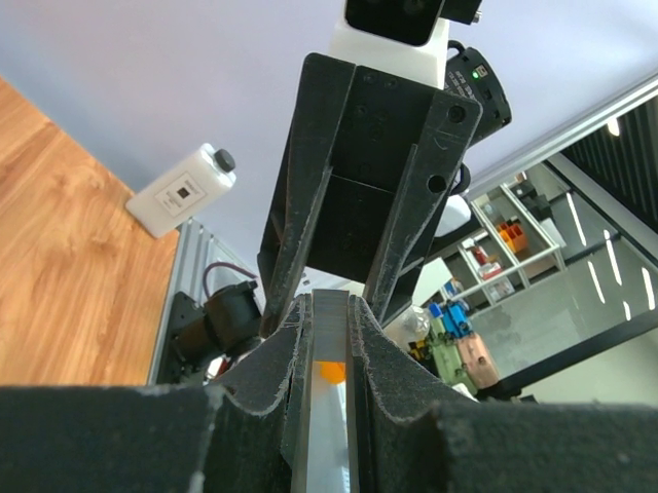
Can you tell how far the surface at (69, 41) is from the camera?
approx. 64.7 cm
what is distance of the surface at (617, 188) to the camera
approx. 410.1 cm
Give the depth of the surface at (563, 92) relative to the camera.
approx. 79.3 cm
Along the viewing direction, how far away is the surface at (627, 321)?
approx. 366.4 cm
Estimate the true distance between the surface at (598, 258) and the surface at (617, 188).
approx. 67.5 cm
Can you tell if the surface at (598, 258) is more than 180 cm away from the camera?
yes
